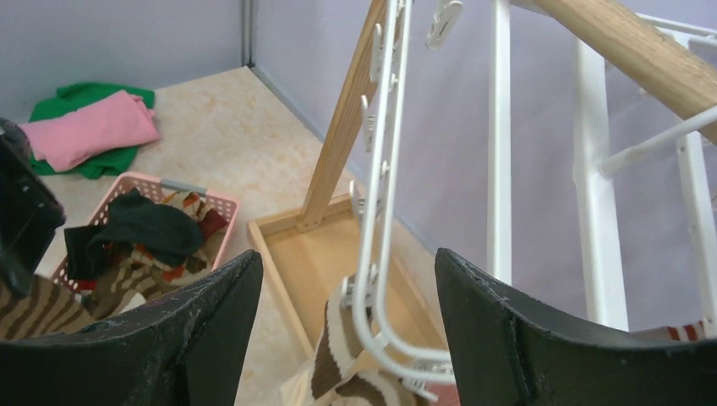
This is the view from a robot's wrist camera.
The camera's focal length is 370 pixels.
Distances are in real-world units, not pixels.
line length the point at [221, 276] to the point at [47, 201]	30.7cm
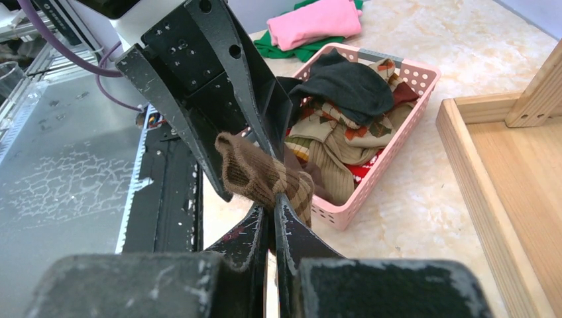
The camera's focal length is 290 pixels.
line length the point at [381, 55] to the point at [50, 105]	82.0cm
